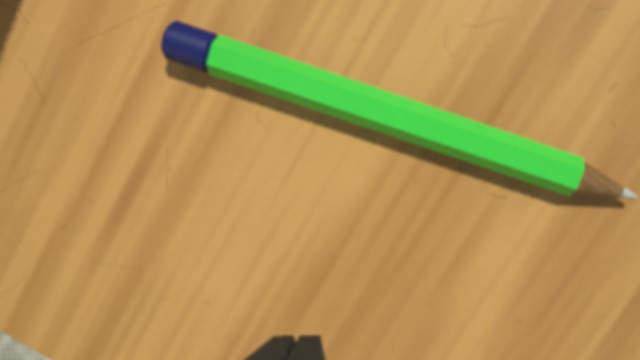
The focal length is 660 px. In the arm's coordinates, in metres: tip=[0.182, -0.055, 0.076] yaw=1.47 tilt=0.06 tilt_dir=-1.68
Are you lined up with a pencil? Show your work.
Pencil: pixel (385, 112)
Spot straight below the gripper: (311, 329)
Error right in the picture: about 0.019 m
Error up in the picture: about 0.050 m
Picture right, in the arm's axes = (cos(yaw), sin(yaw)) = (cos(1.47), sin(1.47)) = (0.101, 0.995)
Picture up, in the arm's axes = (-sin(yaw), cos(yaw)) = (-0.995, 0.101)
Move = error right * picture right + error up * picture up = 0.019 * (0.101, 0.995) + 0.050 * (-0.995, 0.101) = (-0.048, 0.024) m
Target = tip + move = (0.182, -0.055) + (-0.048, 0.024) = (0.134, -0.031) m
Distance to move = sqrt((-0.048)^2 + 0.024^2) = 0.054 m
Lined up (within 0.02 m)? 0.054 >= 0.02, so no
